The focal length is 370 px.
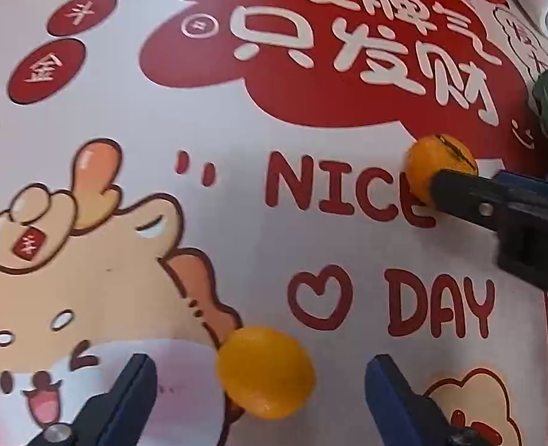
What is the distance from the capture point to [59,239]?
0.488ft

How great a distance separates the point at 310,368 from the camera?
4.91 inches

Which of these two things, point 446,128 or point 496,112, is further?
point 496,112

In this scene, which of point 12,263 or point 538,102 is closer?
point 12,263

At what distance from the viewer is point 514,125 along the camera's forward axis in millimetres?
240

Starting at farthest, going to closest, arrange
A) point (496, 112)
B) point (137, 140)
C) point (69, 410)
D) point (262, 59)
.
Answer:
point (496, 112) > point (262, 59) > point (137, 140) > point (69, 410)

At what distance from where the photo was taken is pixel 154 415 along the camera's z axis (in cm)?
12.5

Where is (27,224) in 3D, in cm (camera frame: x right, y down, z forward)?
(-11.8, -0.3, 14.9)

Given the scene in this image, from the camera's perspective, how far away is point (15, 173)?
15.9 cm

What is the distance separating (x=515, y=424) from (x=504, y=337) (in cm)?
4.9

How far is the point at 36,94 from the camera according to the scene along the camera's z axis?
18.3 centimetres

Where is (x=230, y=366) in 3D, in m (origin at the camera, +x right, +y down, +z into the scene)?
(-0.015, 0.048, 0.118)

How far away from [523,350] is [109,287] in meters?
0.215

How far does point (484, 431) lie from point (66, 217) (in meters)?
0.229

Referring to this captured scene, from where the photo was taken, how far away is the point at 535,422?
0.145 meters

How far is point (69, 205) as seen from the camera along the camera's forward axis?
0.513 feet

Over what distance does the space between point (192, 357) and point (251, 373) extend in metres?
0.034

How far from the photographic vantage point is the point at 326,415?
136 millimetres

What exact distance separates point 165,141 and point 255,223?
0.207ft

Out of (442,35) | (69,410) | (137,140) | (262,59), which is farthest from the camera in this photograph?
(442,35)

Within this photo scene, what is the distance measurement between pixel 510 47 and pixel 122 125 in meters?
0.384

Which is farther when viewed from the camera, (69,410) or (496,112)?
(496,112)

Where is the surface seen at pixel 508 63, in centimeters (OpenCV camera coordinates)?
(22.9, -16.3, 28.5)
